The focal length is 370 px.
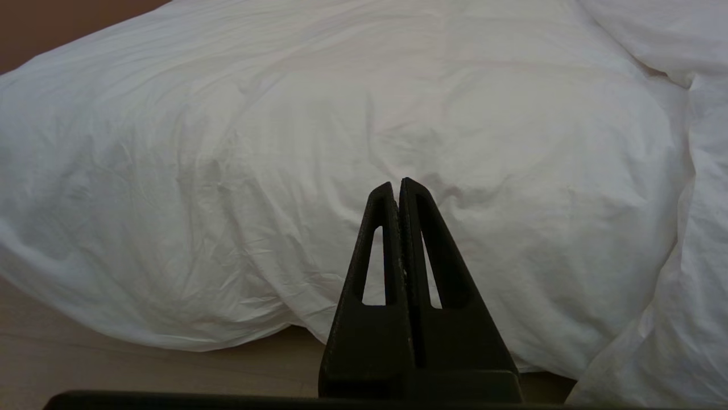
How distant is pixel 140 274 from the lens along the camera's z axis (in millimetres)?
604

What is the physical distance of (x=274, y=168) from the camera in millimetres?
503

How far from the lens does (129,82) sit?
593 mm

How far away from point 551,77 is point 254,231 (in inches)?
19.22

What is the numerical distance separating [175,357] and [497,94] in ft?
2.858

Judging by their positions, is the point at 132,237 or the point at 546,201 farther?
the point at 132,237

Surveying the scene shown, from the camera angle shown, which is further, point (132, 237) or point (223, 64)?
point (223, 64)

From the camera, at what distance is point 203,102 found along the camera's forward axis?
0.553 metres

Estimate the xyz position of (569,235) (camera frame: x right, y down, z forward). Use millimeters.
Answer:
(250, 31, 456)

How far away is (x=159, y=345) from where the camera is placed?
2.219 ft

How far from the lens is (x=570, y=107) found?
0.494 metres

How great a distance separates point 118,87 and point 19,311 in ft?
2.579

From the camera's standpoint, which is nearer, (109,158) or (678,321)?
(678,321)

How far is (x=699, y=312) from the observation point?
1.354 ft

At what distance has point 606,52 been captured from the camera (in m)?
0.649

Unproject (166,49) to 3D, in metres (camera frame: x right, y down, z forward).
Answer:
(-0.370, -0.298, 0.686)

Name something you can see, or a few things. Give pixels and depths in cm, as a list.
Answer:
- floor (114, 370): 84.1 cm

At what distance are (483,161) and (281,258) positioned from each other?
299 mm
